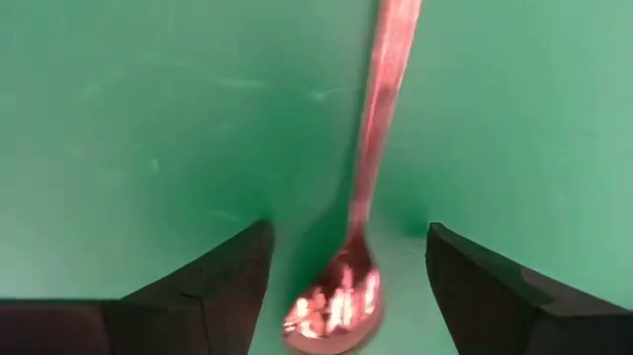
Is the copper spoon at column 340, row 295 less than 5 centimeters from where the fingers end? Yep
